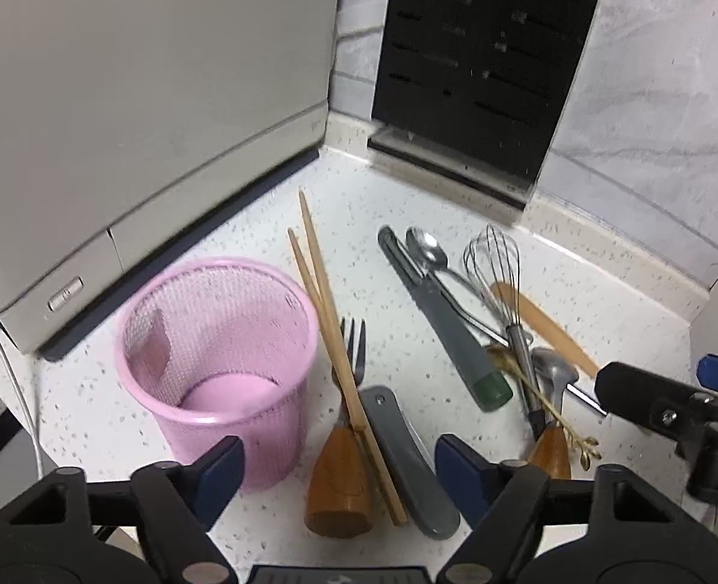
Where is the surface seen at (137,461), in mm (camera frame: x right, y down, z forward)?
(-130, 97, 228)

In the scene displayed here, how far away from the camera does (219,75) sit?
0.297 meters

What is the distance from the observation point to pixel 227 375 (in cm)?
27.6

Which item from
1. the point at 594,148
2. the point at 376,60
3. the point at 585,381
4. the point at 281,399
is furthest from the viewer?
the point at 376,60

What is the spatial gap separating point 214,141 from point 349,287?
15.8cm

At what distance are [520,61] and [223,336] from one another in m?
0.293

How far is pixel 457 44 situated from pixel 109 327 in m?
0.345

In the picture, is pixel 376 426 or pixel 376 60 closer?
pixel 376 426

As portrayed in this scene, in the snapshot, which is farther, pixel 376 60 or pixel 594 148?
pixel 376 60

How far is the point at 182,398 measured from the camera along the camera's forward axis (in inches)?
10.14

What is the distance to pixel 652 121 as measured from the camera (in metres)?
0.310

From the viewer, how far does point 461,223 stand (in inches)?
16.72

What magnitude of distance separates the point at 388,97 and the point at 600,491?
370 millimetres

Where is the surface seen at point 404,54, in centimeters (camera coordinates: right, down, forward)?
(4.0, -20.3, 34.4)

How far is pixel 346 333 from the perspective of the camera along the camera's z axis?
31.5 cm

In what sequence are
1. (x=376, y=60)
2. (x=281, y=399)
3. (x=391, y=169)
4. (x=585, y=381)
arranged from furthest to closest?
(x=391, y=169)
(x=376, y=60)
(x=585, y=381)
(x=281, y=399)

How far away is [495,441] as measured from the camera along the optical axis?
0.879ft

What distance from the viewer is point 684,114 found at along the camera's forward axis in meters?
0.288

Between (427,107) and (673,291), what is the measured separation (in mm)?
297

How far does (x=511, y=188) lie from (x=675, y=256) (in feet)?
0.599

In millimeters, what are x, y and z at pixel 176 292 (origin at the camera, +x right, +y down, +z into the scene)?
(-89, -1, 209)

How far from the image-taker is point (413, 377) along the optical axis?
11.64 inches

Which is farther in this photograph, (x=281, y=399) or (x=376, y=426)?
(x=376, y=426)
